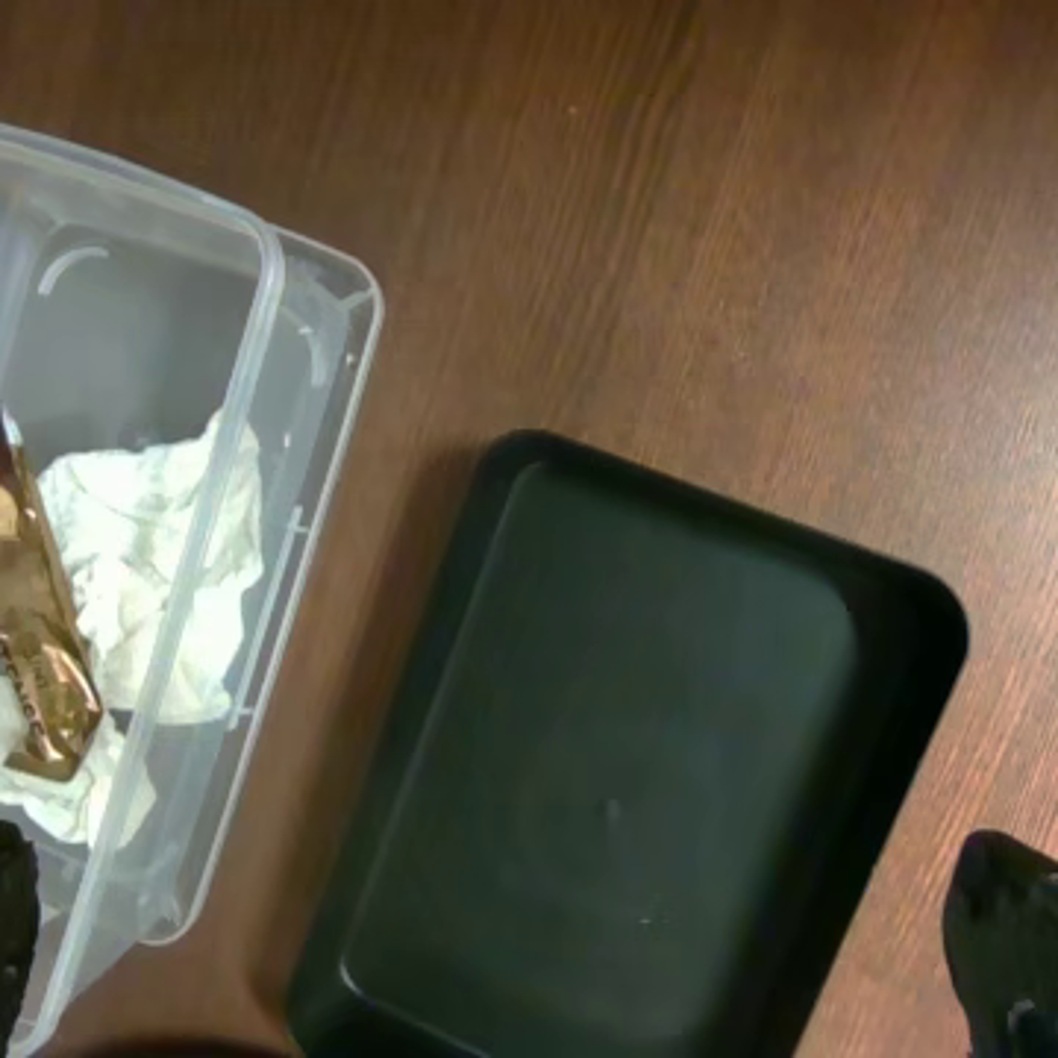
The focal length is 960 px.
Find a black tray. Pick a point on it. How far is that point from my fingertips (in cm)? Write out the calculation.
Where the fingertips would meet: at (483, 877), depth ~ 9.5 cm
Black tray: at (686, 662), depth ~ 38.4 cm
Ahead = object depth - fingertip depth = 38.4 - 9.5 = 28.9 cm
Right of the fingertips ~ 8.1 cm
Down from the fingertips ~ 2.0 cm
Distance = sqrt(ahead**2 + right**2 + down**2) = sqrt(28.9**2 + 8.1**2 + 2.0**2) = 30.1 cm
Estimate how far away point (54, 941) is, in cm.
39.7
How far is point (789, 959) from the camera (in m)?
0.378
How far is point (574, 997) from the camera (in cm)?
39.9
